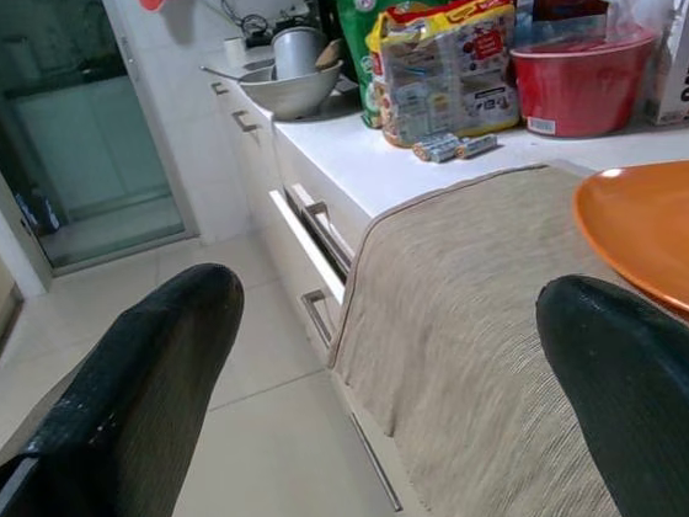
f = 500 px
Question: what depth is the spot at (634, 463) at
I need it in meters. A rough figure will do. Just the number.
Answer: 0.07

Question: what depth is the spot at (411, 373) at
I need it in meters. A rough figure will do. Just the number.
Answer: 0.35

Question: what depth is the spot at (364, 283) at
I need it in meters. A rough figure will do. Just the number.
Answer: 0.41

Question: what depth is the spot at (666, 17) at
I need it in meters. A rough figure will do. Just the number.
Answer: 0.45

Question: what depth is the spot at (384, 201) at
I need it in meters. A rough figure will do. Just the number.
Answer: 0.45

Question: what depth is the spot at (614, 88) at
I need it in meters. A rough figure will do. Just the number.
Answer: 0.47

